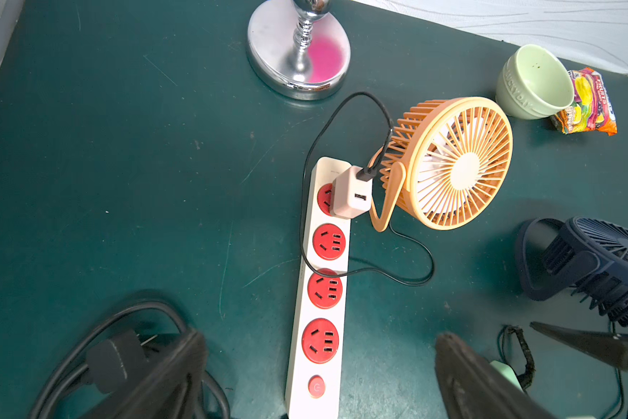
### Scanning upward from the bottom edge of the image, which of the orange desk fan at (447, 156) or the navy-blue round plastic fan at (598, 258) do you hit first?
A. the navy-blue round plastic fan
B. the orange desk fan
A. the navy-blue round plastic fan

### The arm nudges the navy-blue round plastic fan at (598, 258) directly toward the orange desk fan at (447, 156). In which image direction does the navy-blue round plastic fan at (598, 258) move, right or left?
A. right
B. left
B. left

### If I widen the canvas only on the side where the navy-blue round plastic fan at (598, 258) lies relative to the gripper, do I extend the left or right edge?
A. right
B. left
A. right

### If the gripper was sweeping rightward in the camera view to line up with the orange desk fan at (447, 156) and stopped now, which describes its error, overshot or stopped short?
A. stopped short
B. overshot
A. stopped short

